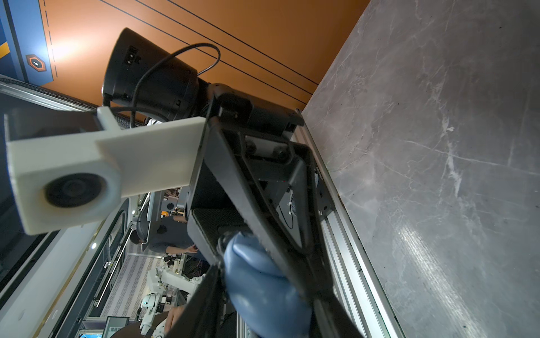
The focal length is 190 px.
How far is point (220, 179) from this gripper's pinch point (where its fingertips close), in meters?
0.050

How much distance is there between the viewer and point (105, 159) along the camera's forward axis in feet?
0.284

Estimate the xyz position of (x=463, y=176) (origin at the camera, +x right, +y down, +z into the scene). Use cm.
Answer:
(24.3, 1.3, 23.0)

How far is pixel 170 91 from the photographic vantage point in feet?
0.505

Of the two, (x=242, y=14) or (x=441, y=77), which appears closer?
(x=441, y=77)

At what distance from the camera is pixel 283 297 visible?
0.238 ft

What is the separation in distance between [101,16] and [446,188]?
32.30 inches

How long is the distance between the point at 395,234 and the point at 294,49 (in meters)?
0.533

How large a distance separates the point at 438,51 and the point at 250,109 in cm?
35.6

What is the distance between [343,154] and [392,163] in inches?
4.56

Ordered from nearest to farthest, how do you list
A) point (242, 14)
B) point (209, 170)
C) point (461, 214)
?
1. point (209, 170)
2. point (461, 214)
3. point (242, 14)

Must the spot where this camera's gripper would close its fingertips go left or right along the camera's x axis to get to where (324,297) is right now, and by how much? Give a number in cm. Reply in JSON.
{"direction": "right", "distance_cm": 2.2}

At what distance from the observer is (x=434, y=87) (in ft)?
0.943

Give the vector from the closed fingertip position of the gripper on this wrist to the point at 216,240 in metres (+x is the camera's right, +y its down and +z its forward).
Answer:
(-0.028, -0.009, 0.016)

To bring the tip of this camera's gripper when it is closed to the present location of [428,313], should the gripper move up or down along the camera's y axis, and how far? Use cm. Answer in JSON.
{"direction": "down", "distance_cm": 11.5}

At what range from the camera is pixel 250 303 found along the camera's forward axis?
7.4cm

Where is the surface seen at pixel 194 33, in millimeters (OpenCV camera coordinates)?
(-201, -350, 543)

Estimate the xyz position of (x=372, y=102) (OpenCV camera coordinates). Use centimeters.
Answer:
(22.1, -11.8, 38.8)

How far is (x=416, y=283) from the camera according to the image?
243 mm

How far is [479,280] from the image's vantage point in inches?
7.74

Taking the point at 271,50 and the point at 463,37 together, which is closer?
the point at 463,37

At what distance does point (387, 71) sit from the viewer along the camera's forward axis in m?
0.374

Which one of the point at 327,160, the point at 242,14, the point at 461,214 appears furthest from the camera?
the point at 242,14

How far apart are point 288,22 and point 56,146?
0.613 m

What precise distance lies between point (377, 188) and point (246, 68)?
1.642 ft

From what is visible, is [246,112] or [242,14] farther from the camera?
[242,14]

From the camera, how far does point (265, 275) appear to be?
0.254 ft
